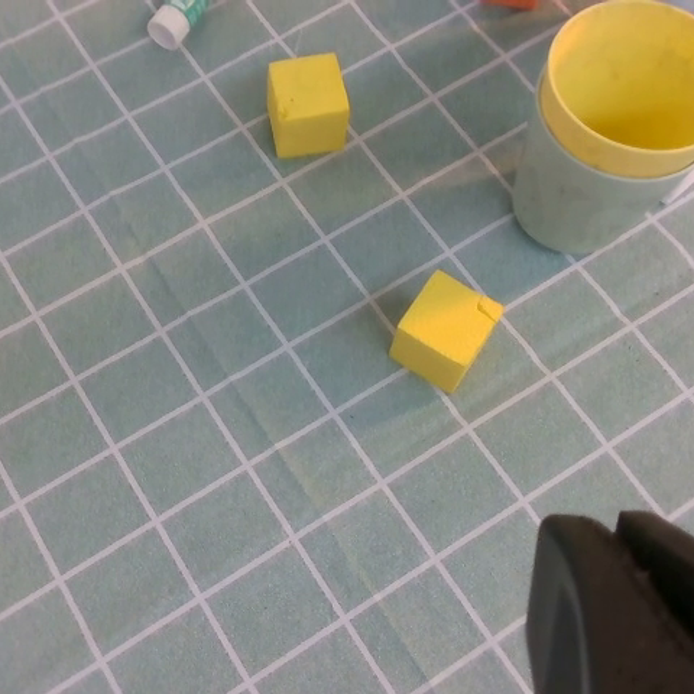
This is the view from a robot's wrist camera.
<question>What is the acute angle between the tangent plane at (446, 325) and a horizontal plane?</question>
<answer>1 degree.</answer>
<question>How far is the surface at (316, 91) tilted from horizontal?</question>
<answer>3 degrees.</answer>
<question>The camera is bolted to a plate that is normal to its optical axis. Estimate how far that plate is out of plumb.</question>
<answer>67 degrees.</answer>
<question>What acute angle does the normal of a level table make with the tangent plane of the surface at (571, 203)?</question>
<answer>6 degrees.</answer>
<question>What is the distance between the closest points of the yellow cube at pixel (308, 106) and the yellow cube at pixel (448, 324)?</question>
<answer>9.4 centimeters.</answer>
